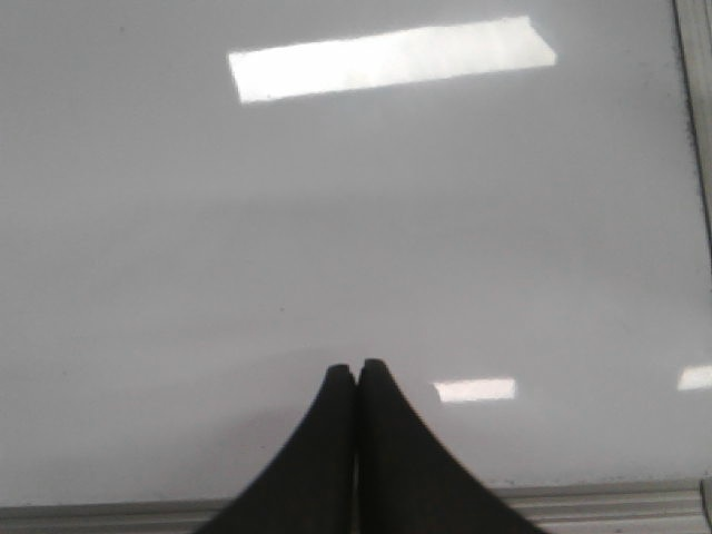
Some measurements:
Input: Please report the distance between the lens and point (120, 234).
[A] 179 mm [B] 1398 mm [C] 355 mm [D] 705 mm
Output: [A] 179 mm
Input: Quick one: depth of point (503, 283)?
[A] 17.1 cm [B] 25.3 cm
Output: [A] 17.1 cm
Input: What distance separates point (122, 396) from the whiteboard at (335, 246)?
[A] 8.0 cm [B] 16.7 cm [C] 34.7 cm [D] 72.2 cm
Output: [A] 8.0 cm
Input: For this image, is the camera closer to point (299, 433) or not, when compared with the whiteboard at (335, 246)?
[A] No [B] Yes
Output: [B] Yes
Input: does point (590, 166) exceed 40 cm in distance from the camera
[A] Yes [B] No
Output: [B] No
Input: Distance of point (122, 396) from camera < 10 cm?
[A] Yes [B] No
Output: [B] No
